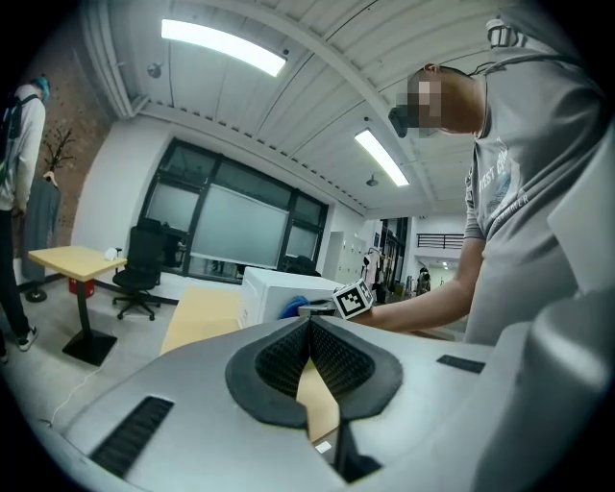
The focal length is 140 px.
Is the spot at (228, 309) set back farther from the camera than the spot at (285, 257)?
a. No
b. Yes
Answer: a
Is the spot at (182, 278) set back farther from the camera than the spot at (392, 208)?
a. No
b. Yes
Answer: a
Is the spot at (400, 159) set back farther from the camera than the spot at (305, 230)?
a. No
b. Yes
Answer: a
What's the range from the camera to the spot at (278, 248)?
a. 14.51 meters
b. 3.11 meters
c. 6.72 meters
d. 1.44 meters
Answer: b
